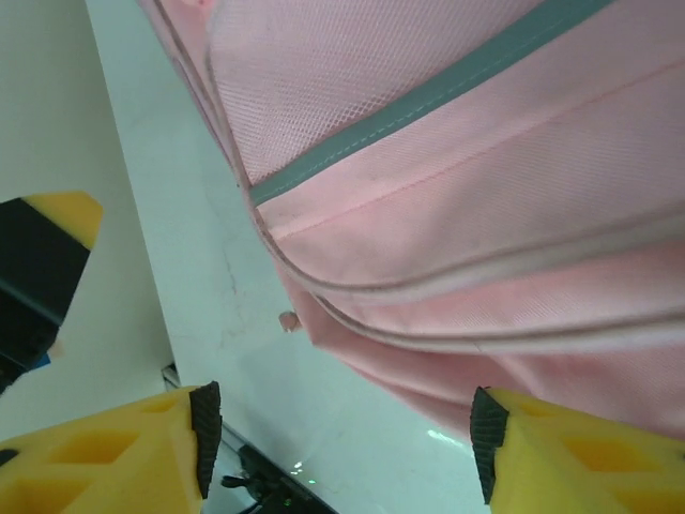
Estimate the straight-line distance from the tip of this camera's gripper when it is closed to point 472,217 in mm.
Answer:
66

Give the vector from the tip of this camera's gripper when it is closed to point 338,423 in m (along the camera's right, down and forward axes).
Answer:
(-0.003, 0.097, 0.236)

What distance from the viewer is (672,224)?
0.09m

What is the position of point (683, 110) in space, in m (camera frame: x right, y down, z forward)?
(0.070, -0.030, 0.085)

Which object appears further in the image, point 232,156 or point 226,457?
point 226,457

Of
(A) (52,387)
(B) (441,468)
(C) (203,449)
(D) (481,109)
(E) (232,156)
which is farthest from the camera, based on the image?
(A) (52,387)

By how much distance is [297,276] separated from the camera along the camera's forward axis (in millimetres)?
194

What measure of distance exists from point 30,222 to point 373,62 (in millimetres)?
161

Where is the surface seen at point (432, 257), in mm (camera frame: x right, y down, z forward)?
(30, 0, 138)

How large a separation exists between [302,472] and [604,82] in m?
0.40

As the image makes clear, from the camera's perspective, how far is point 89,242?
0.20 metres

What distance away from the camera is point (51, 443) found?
6.6cm

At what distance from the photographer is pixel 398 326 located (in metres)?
0.17

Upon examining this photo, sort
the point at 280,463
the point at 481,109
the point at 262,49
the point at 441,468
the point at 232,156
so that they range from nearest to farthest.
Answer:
the point at 481,109, the point at 262,49, the point at 232,156, the point at 441,468, the point at 280,463

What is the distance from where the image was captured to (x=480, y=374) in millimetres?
153

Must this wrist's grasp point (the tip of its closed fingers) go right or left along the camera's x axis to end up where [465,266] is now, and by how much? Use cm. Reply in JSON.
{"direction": "right", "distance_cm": 3.7}

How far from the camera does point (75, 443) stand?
0.07 meters

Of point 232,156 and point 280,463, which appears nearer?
point 232,156

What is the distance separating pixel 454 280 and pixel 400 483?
0.23 metres

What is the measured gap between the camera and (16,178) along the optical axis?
46.0 cm

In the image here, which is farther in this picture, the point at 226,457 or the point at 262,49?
the point at 226,457

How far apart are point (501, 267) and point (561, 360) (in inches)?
1.50

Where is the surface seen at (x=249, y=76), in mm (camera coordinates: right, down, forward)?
(-39, -78, 182)

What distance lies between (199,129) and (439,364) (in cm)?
28.0

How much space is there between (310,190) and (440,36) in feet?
0.25

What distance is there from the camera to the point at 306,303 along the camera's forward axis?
214 mm

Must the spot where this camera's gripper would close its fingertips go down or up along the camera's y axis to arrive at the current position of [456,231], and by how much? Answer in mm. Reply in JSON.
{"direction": "up", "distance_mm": 41}
